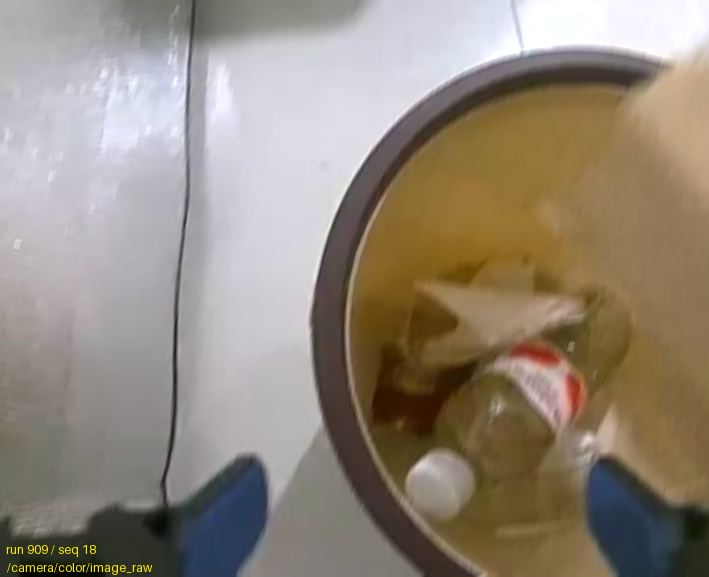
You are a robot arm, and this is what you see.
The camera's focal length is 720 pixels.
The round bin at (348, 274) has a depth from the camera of 25.8 cm.
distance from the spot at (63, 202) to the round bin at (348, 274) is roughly 12.8 cm
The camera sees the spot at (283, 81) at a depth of 56.0 cm.
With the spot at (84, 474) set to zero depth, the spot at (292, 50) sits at 28.0 cm.
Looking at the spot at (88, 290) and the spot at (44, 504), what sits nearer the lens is the spot at (44, 504).
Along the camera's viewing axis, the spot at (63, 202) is 28.6 cm out.
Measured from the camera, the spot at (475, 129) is 29.7 cm away.
